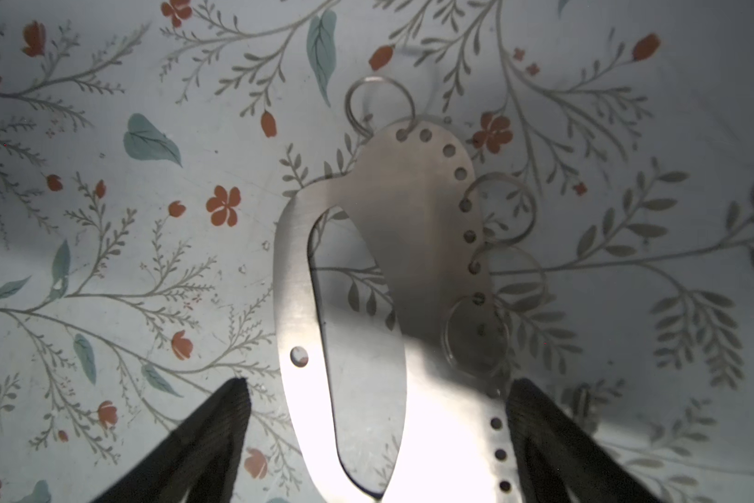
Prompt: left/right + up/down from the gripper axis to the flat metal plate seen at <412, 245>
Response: Right: 1 cm, then up: 3 cm.

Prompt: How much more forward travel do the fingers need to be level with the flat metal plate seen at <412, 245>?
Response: Approx. 4 cm.

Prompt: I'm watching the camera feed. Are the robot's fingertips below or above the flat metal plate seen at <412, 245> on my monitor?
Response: Below.

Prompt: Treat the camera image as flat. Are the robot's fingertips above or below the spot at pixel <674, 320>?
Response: Below.

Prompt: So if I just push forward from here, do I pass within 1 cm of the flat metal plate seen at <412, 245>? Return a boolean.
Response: False

